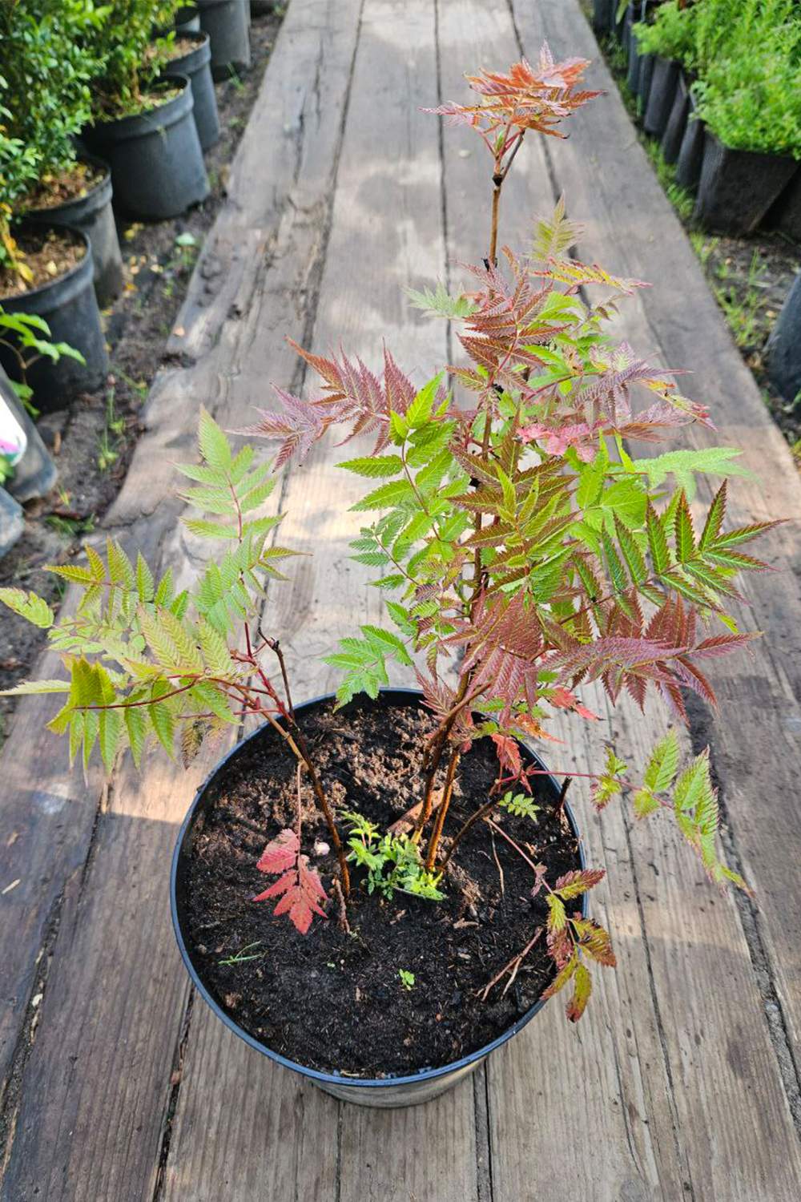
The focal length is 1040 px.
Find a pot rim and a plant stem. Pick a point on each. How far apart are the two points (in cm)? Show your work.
Pot rim: at (281, 1058), depth ≈ 55.9 cm
Plant stem: at (442, 809), depth ≈ 59.7 cm
Gap across the image ≈ 15.3 cm
Depth gap = 59.7 − 55.9 = 3.8 cm
Straight-line distance = √(gap across the image² + depth gap²) = √(15.3² + 3.8²) = 15.8 cm
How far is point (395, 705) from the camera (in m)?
0.704
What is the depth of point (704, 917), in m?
0.735
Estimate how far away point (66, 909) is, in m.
0.747
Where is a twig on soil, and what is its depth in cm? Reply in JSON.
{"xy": [510, 968], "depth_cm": 59.8}
